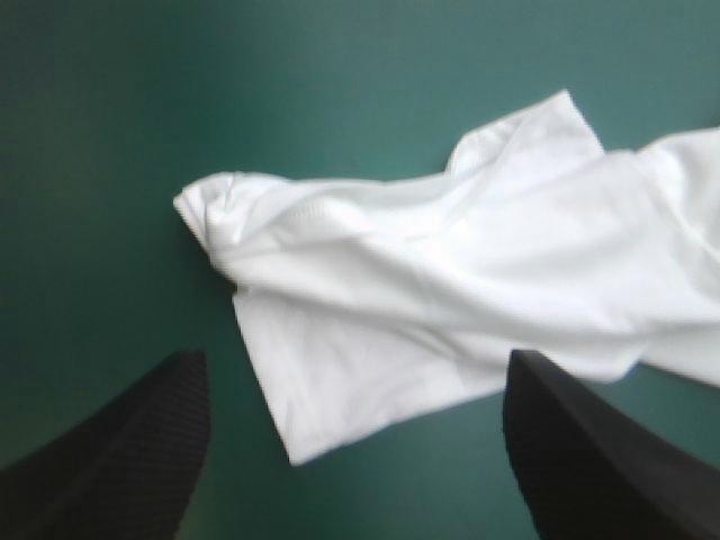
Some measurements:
nearer the camera, the spot at (x=668, y=374) or the spot at (x=543, y=514)	The spot at (x=543, y=514).
depth at the spot at (x=525, y=522)	30 centimeters.
camera range to the spot at (x=56, y=339)	31 centimeters.
the spot at (x=269, y=77) distance to camera	35 centimeters.
the spot at (x=269, y=77) distance from the spot at (x=538, y=269)	20 centimeters.
distance camera to the spot at (x=509, y=285)	33 centimeters.
